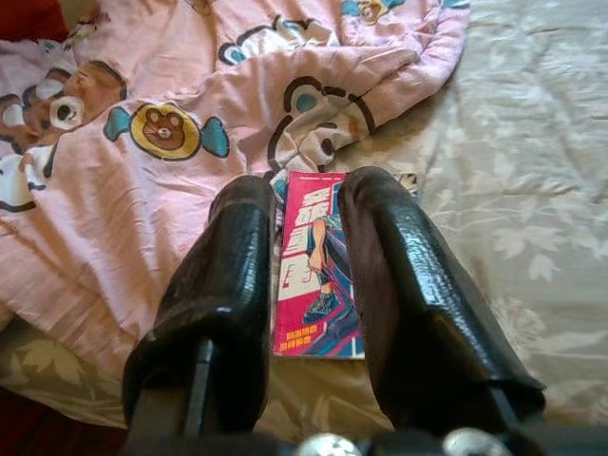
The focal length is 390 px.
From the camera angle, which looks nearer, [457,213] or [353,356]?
[353,356]

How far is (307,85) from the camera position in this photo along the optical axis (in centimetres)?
44.9

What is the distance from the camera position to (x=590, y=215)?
1.303 ft

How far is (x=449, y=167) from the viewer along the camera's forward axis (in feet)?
1.459

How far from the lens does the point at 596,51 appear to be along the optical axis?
1.809ft

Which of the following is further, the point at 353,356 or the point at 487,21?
the point at 487,21

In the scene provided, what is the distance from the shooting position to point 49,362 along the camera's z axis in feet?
1.236

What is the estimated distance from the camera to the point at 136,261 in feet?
1.161

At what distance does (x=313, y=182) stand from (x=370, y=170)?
33.5 cm

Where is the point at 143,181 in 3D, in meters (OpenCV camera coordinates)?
(-0.158, -0.042, 0.385)

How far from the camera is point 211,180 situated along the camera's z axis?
0.421 meters

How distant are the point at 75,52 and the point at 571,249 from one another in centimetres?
72.2

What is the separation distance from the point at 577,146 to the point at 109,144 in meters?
0.533

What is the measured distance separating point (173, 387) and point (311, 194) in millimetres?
356

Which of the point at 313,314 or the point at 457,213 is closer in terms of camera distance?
the point at 313,314

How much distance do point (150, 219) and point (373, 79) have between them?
294mm

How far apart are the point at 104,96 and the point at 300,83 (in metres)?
0.283

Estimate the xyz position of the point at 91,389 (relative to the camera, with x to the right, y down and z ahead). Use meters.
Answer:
(-0.212, 0.168, 0.386)

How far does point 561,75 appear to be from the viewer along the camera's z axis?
0.528 meters

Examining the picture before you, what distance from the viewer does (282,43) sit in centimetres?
58.2

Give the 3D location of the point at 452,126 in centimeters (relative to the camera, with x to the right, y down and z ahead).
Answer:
(19.4, -12.4, 48.3)

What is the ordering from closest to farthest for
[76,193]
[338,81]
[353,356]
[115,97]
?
[353,356], [76,193], [338,81], [115,97]

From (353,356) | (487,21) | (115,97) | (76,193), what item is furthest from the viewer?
(487,21)
